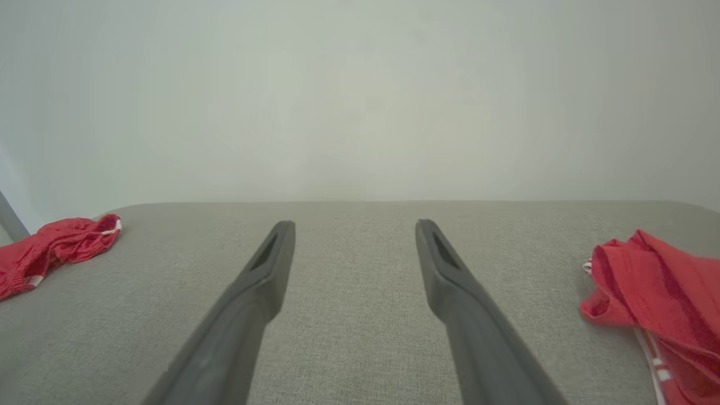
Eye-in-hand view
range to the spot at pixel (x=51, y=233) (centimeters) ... 39.9
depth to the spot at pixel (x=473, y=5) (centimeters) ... 45.3
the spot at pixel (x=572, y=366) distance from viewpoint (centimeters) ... 20.4
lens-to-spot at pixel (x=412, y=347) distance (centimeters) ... 23.3
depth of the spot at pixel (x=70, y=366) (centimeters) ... 25.5
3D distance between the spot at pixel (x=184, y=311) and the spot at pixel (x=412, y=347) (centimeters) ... 21.6
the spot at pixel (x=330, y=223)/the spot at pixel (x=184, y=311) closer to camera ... spot at pixel (x=184, y=311)
